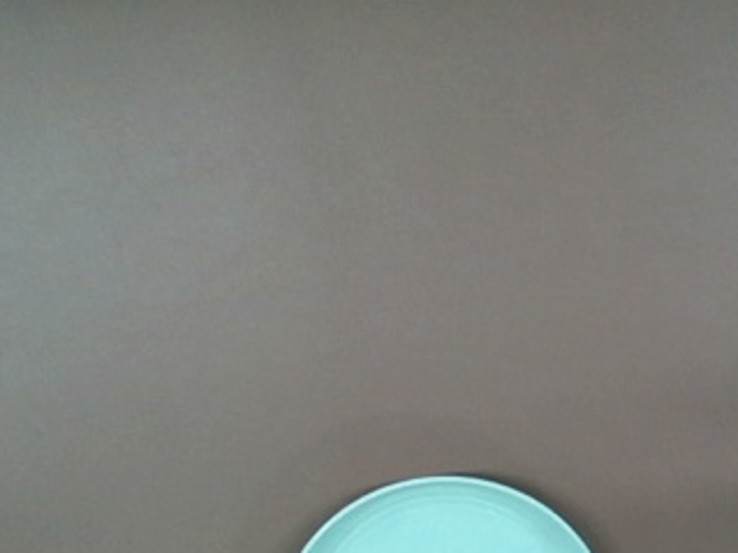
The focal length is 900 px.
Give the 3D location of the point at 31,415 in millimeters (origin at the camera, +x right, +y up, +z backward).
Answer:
(-196, -83, -555)

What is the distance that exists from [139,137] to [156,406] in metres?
0.154

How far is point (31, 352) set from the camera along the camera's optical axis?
0.555 metres

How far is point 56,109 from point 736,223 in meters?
0.394

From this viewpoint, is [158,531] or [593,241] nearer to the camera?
[593,241]

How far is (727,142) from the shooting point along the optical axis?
503 mm

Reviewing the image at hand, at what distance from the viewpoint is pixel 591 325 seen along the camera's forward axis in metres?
0.514

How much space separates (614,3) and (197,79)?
0.239 metres

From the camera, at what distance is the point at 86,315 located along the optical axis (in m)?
0.550

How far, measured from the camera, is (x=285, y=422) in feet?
1.761

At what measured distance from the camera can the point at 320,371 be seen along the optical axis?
21.01 inches

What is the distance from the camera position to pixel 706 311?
0.505 meters

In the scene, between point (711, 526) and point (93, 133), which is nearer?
point (711, 526)

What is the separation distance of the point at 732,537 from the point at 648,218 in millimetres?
200

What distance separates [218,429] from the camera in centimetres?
54.2

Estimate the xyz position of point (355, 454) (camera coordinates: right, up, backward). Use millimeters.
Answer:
(-7, -106, -532)

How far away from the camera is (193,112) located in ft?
1.776

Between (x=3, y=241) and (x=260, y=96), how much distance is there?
17.0 centimetres

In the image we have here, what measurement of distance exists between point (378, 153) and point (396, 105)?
2.9 cm

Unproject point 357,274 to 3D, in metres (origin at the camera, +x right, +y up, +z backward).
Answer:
(-0.005, 0.000, -0.530)

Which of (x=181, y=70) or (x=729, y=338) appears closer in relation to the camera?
(x=729, y=338)
